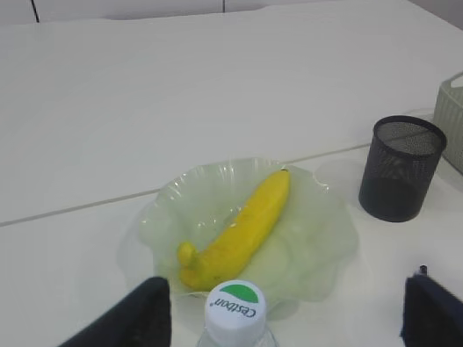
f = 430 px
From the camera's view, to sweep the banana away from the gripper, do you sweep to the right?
no
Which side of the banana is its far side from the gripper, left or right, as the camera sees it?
left
